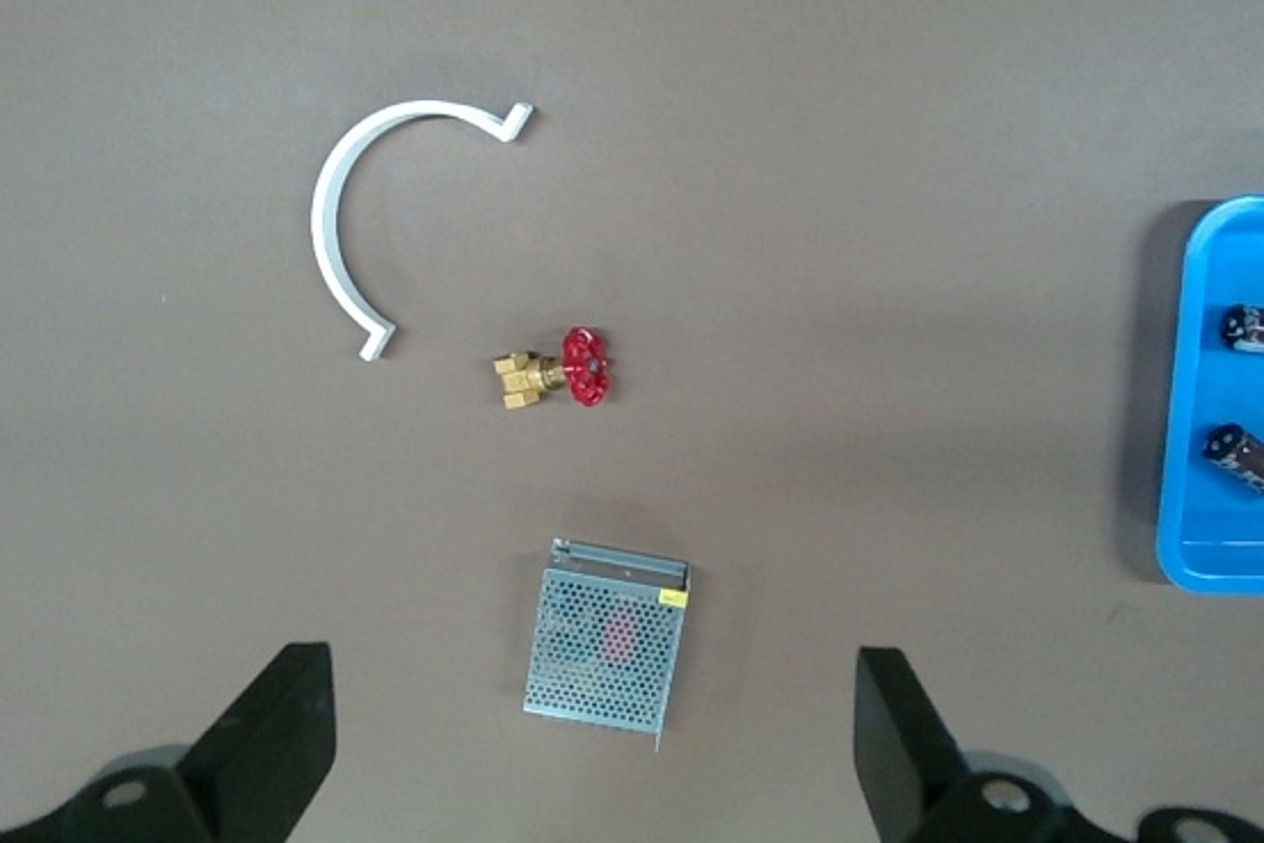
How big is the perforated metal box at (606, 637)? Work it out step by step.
Actual size ≈ 12.2 cm
Endpoints: (591, 722), (622, 551)
Apparent size = √((622 - 591)² + (722 - 551)²) = 174 px
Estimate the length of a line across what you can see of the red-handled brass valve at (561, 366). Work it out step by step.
Actual size ≈ 7.4 cm
Endpoints: (497, 369), (606, 365)
Apparent size = √((606 - 497)² + (369 - 365)²) = 109 px
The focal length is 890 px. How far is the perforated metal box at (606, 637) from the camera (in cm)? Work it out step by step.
Depth = focal length · actual size / apparent size = 890 · 12.2 / 174 = 62.4 cm
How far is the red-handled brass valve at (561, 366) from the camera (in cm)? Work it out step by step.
Depth = focal length · actual size / apparent size = 890 · 7.4 / 109 = 60.4 cm
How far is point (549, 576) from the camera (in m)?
0.60
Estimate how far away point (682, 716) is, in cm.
65.5
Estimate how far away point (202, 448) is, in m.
0.63
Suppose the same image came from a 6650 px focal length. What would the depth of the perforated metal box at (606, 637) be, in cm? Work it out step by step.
Depth = focal length · actual size / apparent size = 6650 · 12.2 / 174 = 466.3 cm
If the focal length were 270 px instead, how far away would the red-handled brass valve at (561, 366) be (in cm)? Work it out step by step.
Depth = focal length · actual size / apparent size = 270 · 7.4 / 109 = 18.3 cm
